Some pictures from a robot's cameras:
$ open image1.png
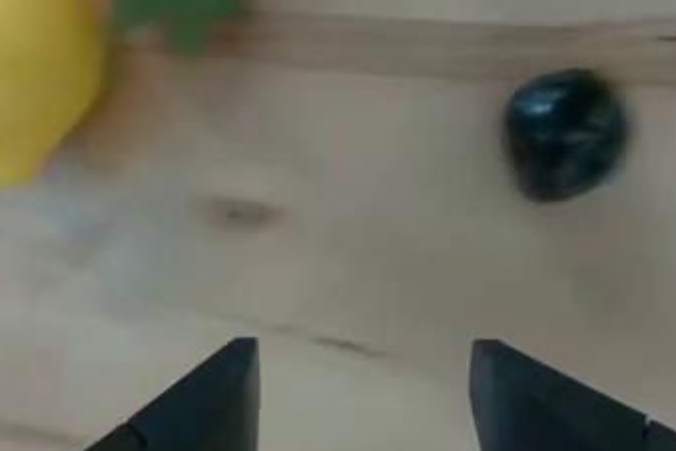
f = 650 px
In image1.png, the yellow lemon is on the left.
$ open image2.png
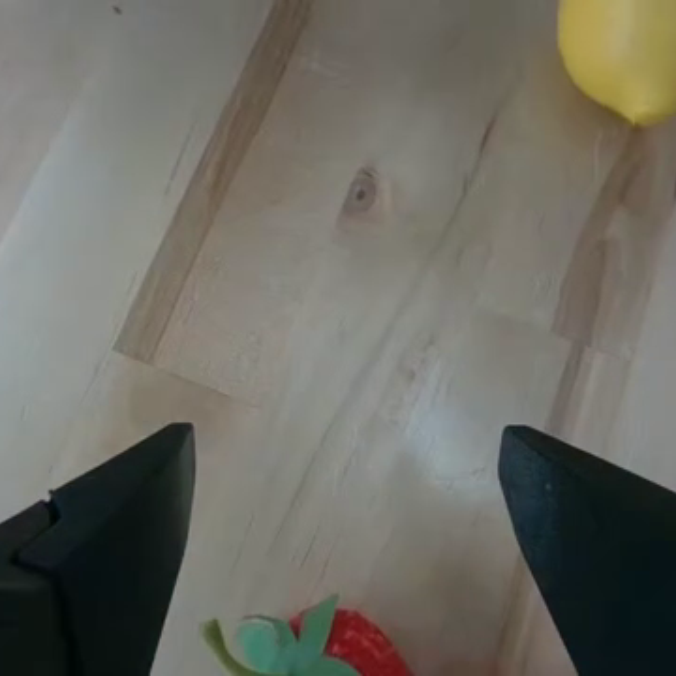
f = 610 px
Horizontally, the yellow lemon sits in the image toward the right.
